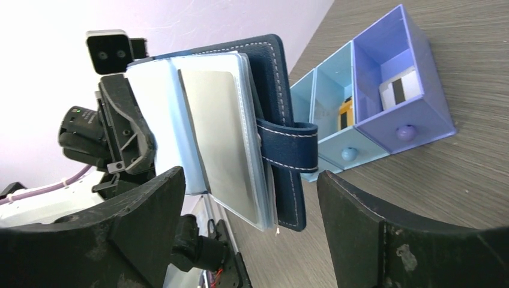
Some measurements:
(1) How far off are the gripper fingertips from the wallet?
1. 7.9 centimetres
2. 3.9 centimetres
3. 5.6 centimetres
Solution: 2
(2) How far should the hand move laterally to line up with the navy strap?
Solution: Right by 1.7 centimetres.
